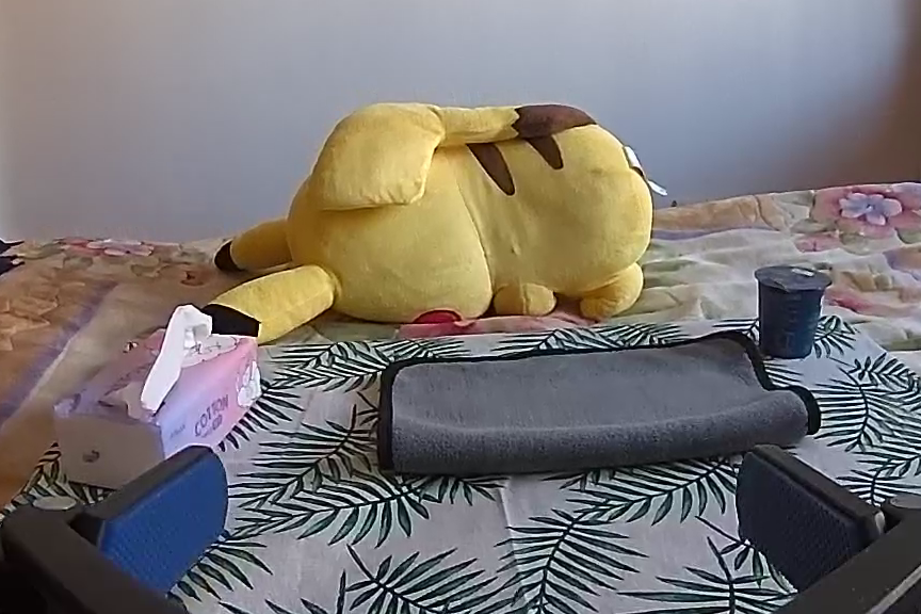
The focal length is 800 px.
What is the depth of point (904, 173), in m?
1.924
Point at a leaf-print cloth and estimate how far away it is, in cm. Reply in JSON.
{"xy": [618, 567], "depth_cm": 39.6}
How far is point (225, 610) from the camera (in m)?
0.352
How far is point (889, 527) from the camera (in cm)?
8.9
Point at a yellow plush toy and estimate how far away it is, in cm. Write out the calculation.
Position in the image: (470, 211)
Endpoints: (424, 105), (438, 309)
Apparent size = √((438 − 424)² + (309 − 105)²) = 204 px
Physical size ≈ 21.5 cm
Depth = focal length × physical size ÷ apparent size = 800 × 21.5 ÷ 204 = 84.3 cm
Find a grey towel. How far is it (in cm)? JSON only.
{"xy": [595, 408], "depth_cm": 55.6}
